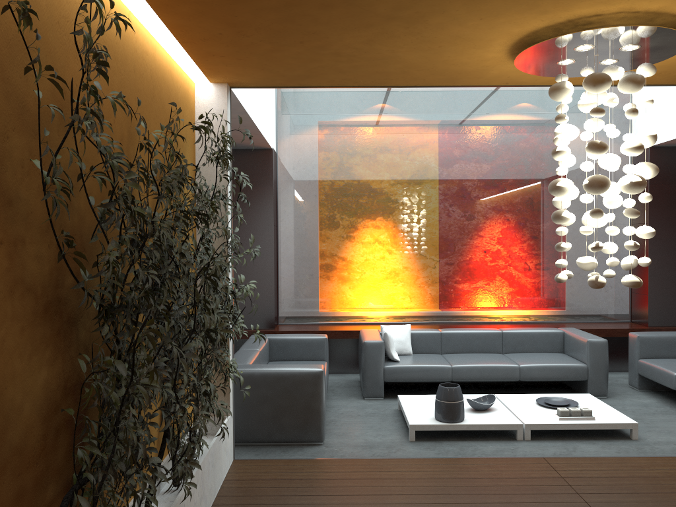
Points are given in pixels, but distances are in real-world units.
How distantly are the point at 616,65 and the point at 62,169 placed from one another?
3.55 meters

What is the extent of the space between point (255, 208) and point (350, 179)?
1419 millimetres

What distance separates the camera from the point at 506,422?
5.19 m

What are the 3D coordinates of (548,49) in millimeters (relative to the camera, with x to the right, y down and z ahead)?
(1290, -1250, 3592)

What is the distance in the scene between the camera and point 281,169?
27.0ft

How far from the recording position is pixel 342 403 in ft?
20.9

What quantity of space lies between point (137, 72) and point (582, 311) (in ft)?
23.1

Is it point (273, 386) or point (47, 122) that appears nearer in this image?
point (47, 122)

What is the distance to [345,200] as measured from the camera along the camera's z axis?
8231mm

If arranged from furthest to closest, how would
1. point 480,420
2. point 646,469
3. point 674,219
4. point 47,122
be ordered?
point 674,219 > point 480,420 > point 646,469 > point 47,122

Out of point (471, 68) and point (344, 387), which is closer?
point (471, 68)

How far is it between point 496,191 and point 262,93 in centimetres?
357

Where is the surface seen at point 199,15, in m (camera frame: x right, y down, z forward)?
(-0.75, -1.30, 3.20)

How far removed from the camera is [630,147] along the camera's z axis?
3.44 metres

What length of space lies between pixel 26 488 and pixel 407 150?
688 cm

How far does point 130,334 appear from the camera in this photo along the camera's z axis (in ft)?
5.80

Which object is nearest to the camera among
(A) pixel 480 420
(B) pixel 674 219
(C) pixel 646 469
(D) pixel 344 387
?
(C) pixel 646 469

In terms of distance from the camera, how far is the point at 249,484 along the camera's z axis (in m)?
4.22

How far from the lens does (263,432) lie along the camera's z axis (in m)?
5.05

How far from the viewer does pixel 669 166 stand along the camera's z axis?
7749mm

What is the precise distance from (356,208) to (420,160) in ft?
3.65

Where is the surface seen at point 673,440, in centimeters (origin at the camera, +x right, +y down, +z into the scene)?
(294, 164, 514)

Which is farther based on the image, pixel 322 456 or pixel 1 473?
pixel 322 456
